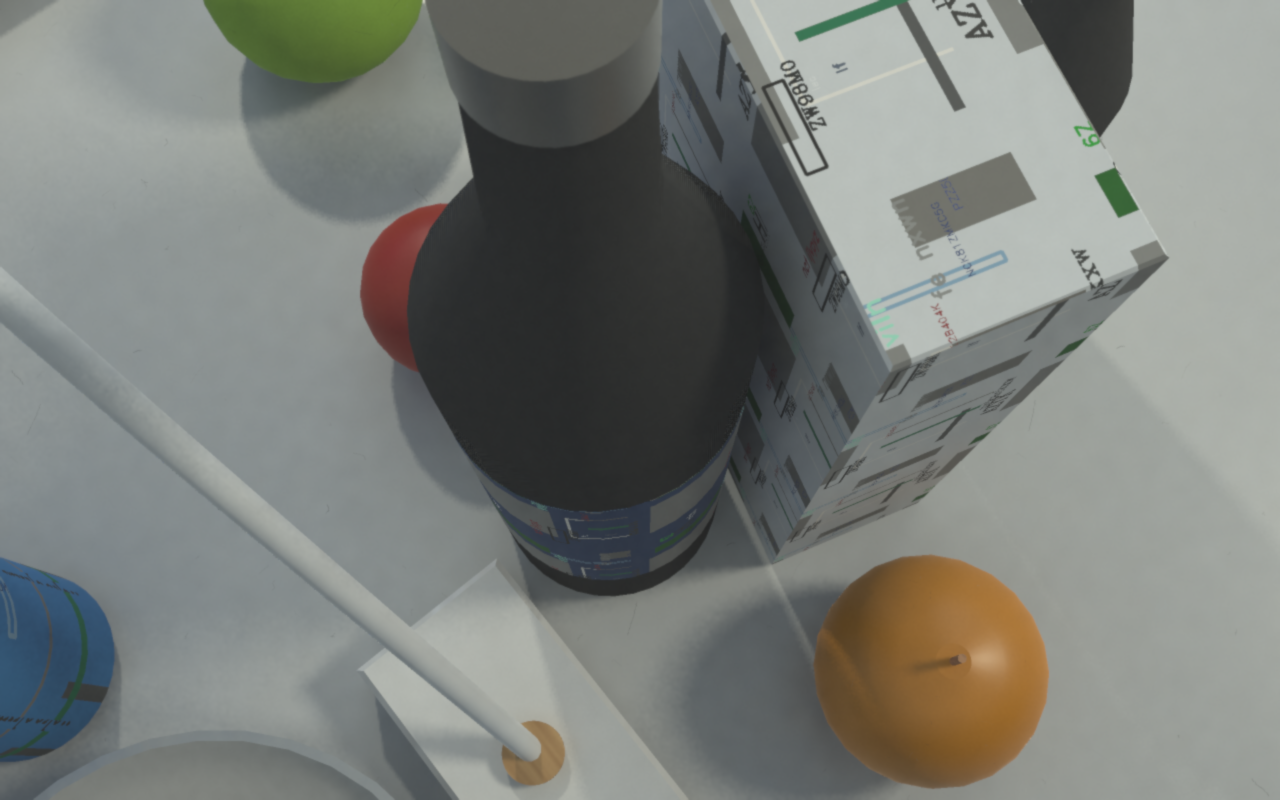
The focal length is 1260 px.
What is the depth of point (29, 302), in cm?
24.8
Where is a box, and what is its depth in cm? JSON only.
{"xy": [894, 235], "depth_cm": 23.0}
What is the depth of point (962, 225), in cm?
23.1
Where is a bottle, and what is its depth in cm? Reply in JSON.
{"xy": [583, 295], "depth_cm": 21.5}
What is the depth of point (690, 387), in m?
0.246
